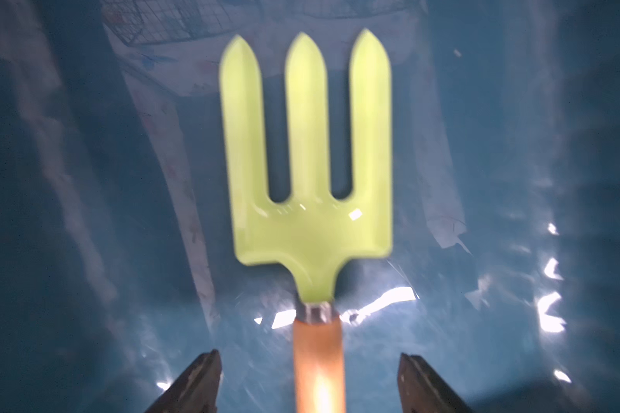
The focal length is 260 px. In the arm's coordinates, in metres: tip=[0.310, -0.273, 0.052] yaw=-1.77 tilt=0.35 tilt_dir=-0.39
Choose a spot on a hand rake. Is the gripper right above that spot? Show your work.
Hand rake: pixel (308, 228)
Going straight down, the gripper lands at: (304, 334)
Gap right in the picture ~ 0.003 m
Gap up in the picture ~ 0.041 m
Picture right, in the arm's axes = (cos(yaw), sin(yaw)) = (cos(-1.77), sin(-1.77)) = (-0.198, -0.980)
Picture up, in the arm's axes = (-sin(yaw), cos(yaw)) = (0.980, -0.198)
Move = gap right * picture right + gap up * picture up = 0.003 * (-0.198, -0.980) + 0.041 * (0.980, -0.198) = (0.040, -0.011) m
Target = tip + move = (0.310, -0.273) + (0.040, -0.011) = (0.350, -0.284) m
Distance to move = sqrt(0.040**2 + (-0.011)**2) = 0.041 m
Lined up (within 0.02 m)? 0.041 >= 0.02, so no
